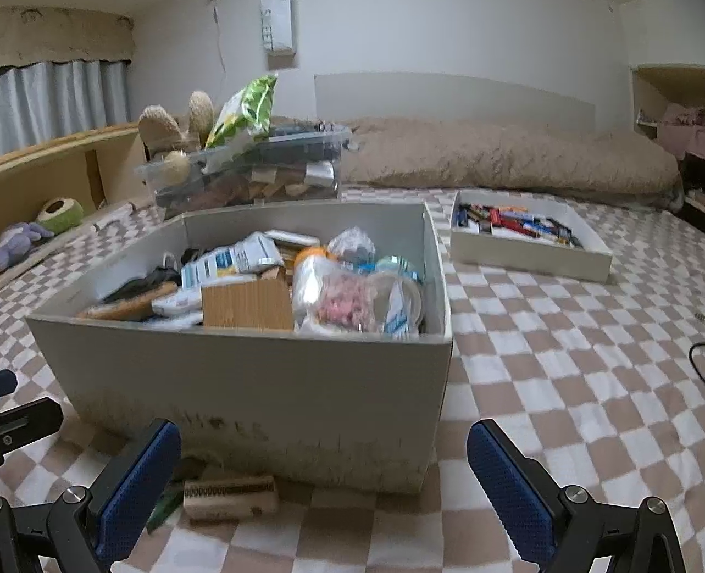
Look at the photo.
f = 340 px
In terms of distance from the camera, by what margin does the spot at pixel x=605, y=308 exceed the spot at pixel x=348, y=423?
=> The depth of the spot at pixel x=605, y=308 exceeds that of the spot at pixel x=348, y=423 by 8.1 inches.
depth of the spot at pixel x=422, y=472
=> In camera coordinates, the spot at pixel x=422, y=472 has a depth of 6.4 inches.
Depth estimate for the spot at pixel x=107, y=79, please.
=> Looking through the camera, the spot at pixel x=107, y=79 is about 38.9 inches away.
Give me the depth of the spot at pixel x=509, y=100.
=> From the look of it, the spot at pixel x=509, y=100 is 42.4 inches from the camera.
